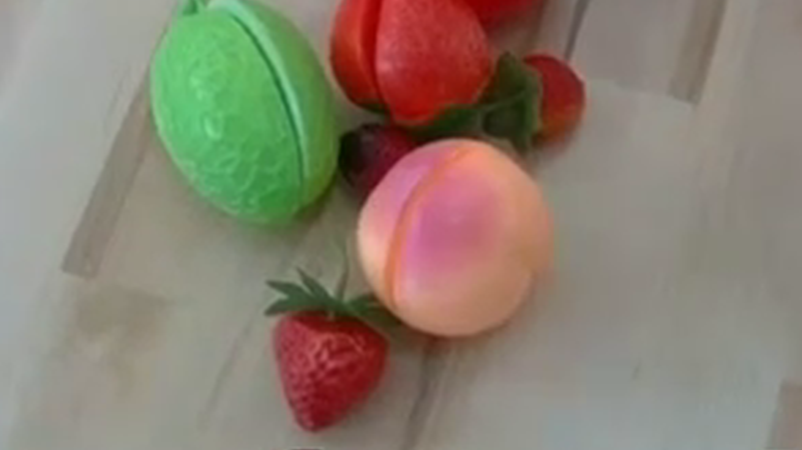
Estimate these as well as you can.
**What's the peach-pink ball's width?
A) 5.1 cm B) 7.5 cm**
A

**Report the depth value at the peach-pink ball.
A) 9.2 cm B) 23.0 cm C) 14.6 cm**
B

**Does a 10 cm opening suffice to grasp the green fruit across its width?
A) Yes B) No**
A

